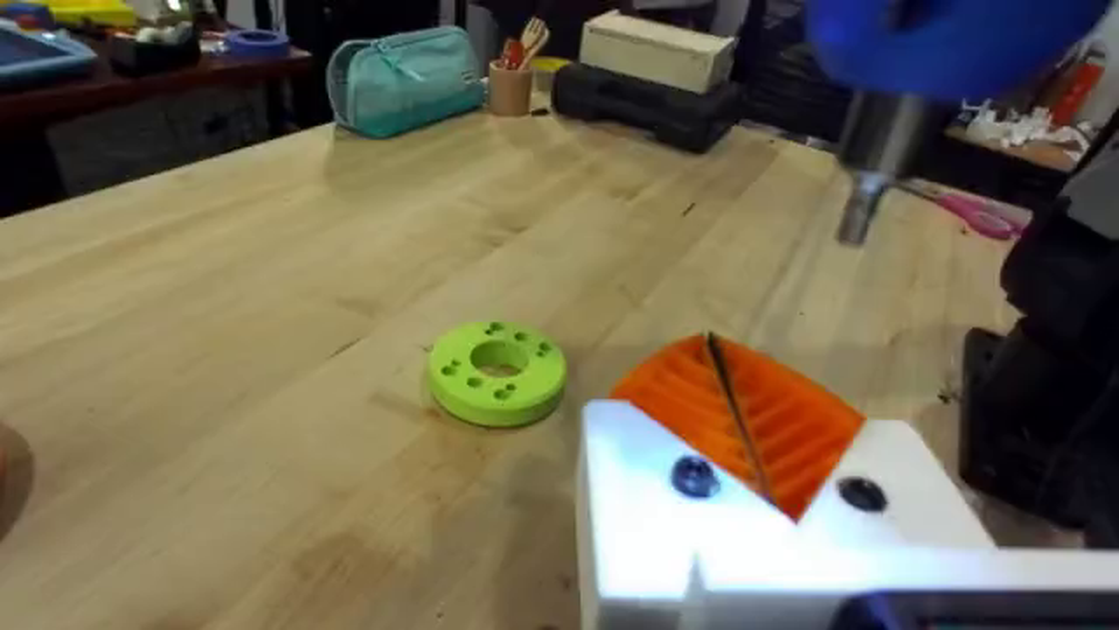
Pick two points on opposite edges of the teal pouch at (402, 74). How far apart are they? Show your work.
Physical span: about 10.9 cm
Endpoints: (397, 35), (411, 128)
Apparent span = sqrt((411 - 397)^2 + (128 - 35)^2) = 94 px
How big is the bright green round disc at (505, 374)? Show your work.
Physical span: about 8.5 cm
Endpoints: (429, 374), (565, 374)
Apparent span = 565 - 429 = 136 px
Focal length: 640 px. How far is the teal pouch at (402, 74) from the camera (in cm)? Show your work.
Distance = focal length * physical span / apparent span = 640 * 10.9 / 94 = 74.2 cm
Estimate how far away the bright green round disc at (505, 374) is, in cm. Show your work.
Distance = focal length * physical span / apparent span = 640 * 8.5 / 136 = 40.0 cm
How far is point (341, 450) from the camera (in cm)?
35.7
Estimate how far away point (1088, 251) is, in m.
0.36
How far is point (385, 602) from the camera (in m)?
0.29
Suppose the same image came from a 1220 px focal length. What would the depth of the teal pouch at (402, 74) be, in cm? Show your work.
Distance = focal length * physical span / apparent span = 1220 * 10.9 / 94 = 141.5 cm
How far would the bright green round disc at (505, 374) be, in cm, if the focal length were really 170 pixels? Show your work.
Distance = focal length * physical span / apparent span = 170 * 8.5 / 136 = 10.6 cm
